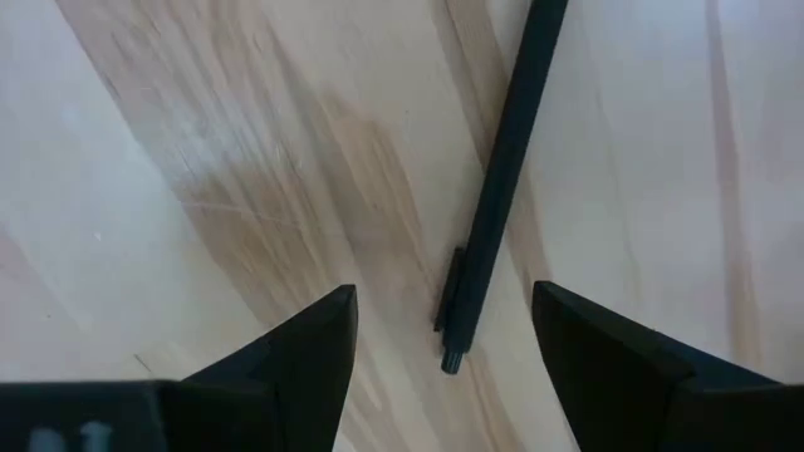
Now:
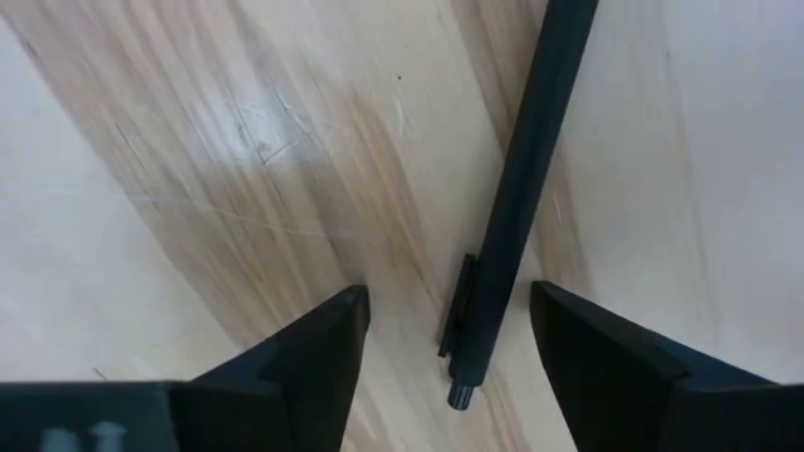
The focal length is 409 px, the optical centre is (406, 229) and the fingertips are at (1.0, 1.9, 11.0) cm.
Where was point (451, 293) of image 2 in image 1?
[443, 280]
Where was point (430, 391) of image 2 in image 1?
[424, 362]
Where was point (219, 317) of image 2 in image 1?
[251, 304]
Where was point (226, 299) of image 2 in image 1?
[258, 288]
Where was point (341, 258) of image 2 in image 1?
[355, 252]
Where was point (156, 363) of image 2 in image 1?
[191, 348]
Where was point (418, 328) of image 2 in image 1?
[417, 308]
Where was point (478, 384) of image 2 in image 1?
[465, 351]
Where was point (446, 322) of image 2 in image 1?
[440, 303]
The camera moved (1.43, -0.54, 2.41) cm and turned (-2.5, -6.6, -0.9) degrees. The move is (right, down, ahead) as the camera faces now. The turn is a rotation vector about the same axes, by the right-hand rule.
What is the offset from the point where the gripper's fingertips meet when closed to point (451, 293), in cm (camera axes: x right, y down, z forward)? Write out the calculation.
Match in image 1: (443, 280)
Lens distortion: small
Without the rotation = (443, 280) rotated by (2.5, 6.6, 0.9) degrees = (490, 264)
Shift in x = 490 - 451 = 39 px
Pixels from centre = 490 - 406 = 84 px
Depth = (focal length * move right - pixels from centre * move ahead) / shift = (409 * 1.43 - 84 * 2.41) / 39 = (584.87 - 202.44) / 39 = 382.43 / 39 = 9.8 cm
Right of the camera = (x - centre x) * depth / focal length = (451 - 406) * 9.8 / 409 = 1.1 cm
Down from the camera = (y - centre y) * depth / focal length = (293 - 229) * 9.8 / 409 = 1.5 cm
Offset = (right, down, depth) - fingertips = (1.1, 1.5, 9.8) - (1.0, 1.9, 11.0) = (0.1, -0.4, -1.2) cm
Between the fingers? yes
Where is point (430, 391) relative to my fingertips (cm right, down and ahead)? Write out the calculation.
Match in image 1: (424, 362)
Lens distortion: small
Without the rotation = (424, 362) rotated by (2.5, 6.6, 0.9) degrees = (469, 345)
Shift in y = 345 - 391 = -46 px
Pixels from centre = 345 - 229 = 116 px
Depth = (focal length * move down - pixels from centre * move ahead) / shift = (409 * (-0.54) - 116 * 2.41) / (-46) = (-220.86 - 279.56) / (-46) = -500.42 / (-46) = 10.9 cm
Right of the camera = (x - centre x) * depth / focal length = (430 - 406) * 10.9 / 409 = 0.6 cm
Down from the camera = (y - centre y) * depth / focal length = (391 - 229) * 10.9 / 409 = 4.3 cm
Offset = (right, down, depth) - fingertips = (0.6, 4.3, 10.9) - (1.0, 1.9, 11.0) = (-0.4, 2.4, -0.1) cm
Between the fingers? no
